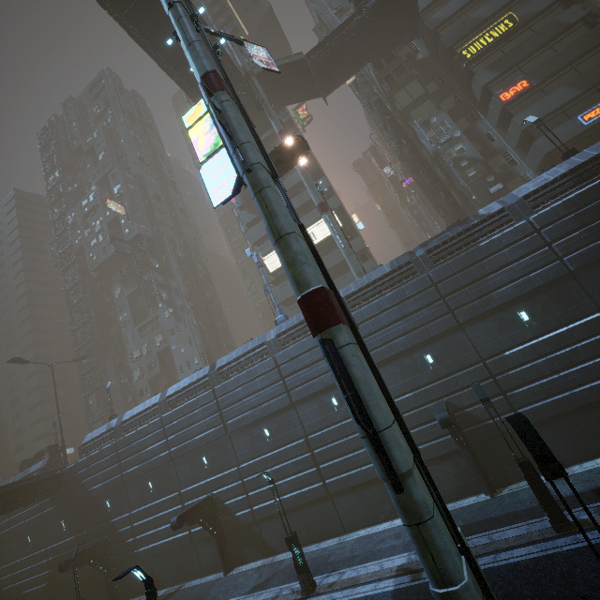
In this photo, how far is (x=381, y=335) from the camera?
1925 centimetres

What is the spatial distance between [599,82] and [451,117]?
445 inches

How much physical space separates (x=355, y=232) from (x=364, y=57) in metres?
18.7

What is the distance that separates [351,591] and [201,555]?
14.7 metres

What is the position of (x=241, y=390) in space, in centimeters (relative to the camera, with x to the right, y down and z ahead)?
(-445, 687, 2277)

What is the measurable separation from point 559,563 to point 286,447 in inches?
569

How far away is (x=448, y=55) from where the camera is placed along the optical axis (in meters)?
31.0

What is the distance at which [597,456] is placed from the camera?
48.1 ft

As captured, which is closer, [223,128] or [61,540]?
[223,128]

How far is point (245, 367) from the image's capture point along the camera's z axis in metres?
23.5

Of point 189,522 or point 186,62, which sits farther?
point 186,62

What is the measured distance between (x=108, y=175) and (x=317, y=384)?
55214 mm

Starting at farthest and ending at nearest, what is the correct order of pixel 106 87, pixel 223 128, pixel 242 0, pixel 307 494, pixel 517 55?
1. pixel 106 87
2. pixel 242 0
3. pixel 517 55
4. pixel 307 494
5. pixel 223 128

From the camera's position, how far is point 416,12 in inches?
1203

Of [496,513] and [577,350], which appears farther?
[577,350]

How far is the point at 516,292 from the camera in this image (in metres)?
16.7

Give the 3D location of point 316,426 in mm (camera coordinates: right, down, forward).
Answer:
(1108, 8518, 20266)

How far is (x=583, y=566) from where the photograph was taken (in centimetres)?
934

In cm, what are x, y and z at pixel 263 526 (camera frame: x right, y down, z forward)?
(-249, 1562, 2070)

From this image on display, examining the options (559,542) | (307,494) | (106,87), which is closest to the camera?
(559,542)

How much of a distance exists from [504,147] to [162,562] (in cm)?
4748

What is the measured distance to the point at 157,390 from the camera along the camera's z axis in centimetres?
4678

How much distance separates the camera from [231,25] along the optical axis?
46.4 meters
